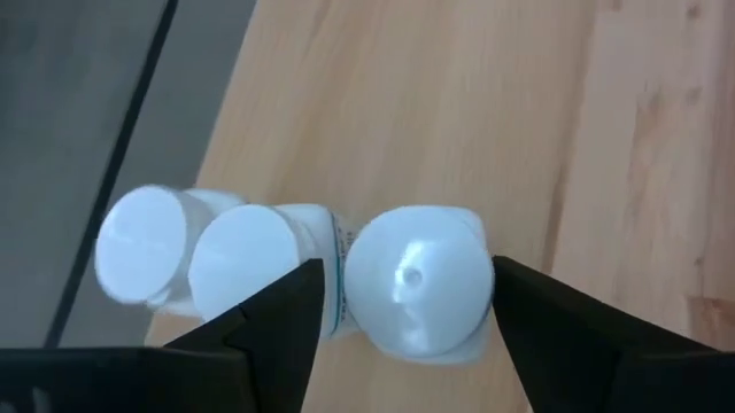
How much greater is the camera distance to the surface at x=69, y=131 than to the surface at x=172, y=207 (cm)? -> 146.0 centimetres
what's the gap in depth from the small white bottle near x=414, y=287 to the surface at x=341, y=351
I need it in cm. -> 8.7 centimetres
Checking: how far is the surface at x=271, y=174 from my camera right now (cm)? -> 21.1 centimetres
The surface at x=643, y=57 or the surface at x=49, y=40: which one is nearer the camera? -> the surface at x=643, y=57
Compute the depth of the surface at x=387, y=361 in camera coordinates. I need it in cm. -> 17.0 centimetres
